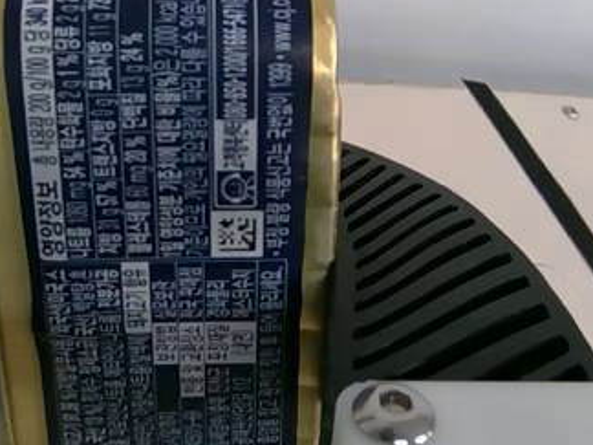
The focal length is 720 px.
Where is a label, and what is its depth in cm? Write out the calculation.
Location: (158, 63)
Edges: (24, 223), (302, 223)
Apparent span = 302 − 24 = 278 px
Actual span ≈ 3.6 cm
Depth = focal length × actual span / apparent span = 720 × 3.6 / 278 = 9.3 cm
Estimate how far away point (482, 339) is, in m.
0.085
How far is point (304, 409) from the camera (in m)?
0.102
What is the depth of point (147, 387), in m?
0.100
